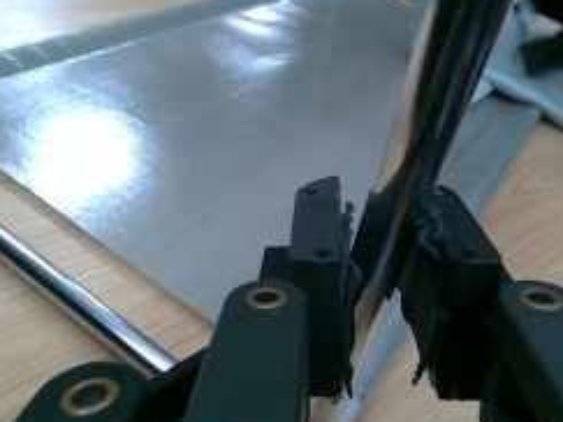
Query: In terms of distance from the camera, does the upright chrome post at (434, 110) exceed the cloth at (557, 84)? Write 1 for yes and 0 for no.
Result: 0
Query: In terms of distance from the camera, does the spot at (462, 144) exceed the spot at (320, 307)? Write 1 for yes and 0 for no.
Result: 1
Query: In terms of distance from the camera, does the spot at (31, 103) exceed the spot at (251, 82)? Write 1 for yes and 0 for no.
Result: 0
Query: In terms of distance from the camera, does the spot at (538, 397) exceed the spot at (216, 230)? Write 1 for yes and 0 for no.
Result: 0
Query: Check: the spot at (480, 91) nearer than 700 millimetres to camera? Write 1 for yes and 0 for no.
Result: 1
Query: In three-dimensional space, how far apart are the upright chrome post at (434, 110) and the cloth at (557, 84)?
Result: distance from the upright chrome post at (434, 110) to the cloth at (557, 84) is roughly 343 millimetres
